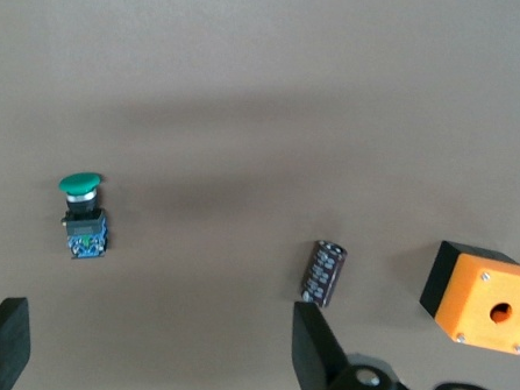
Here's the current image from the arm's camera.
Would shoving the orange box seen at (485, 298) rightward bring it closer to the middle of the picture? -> no
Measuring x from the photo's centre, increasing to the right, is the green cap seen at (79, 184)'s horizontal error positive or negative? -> negative
